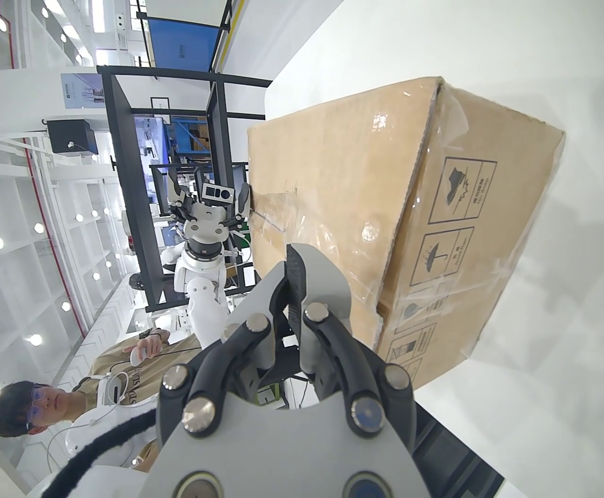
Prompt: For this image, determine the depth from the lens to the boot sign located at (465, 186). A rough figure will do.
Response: Approximately 12 cm.

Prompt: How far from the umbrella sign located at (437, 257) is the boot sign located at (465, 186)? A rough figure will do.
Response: 4 cm

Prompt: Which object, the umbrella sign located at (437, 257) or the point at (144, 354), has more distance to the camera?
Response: The point at (144, 354), by depth.

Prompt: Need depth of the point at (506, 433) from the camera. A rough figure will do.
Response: 22 cm.

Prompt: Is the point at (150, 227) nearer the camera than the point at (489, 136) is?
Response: no

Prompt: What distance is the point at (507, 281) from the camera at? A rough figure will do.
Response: 20 cm.

